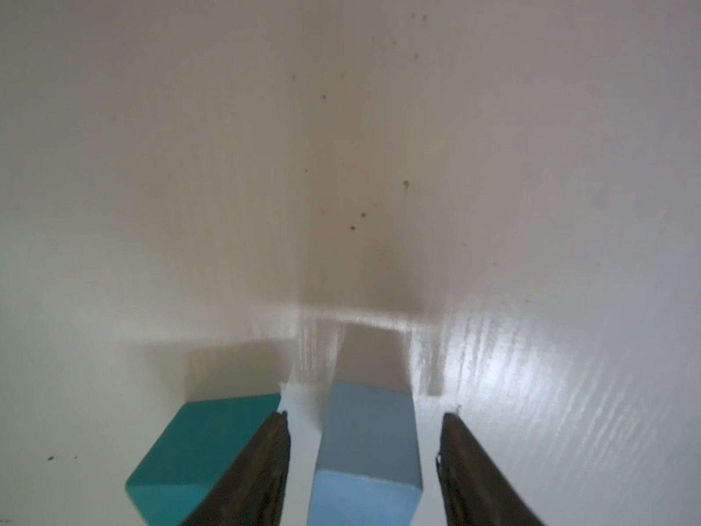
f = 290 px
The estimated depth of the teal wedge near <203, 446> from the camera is 0.097 m.
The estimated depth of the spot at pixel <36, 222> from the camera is 0.094 m.
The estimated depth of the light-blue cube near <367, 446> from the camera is 0.082 m.
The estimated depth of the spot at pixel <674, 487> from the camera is 0.106 m.
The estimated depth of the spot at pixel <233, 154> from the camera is 0.080 m.
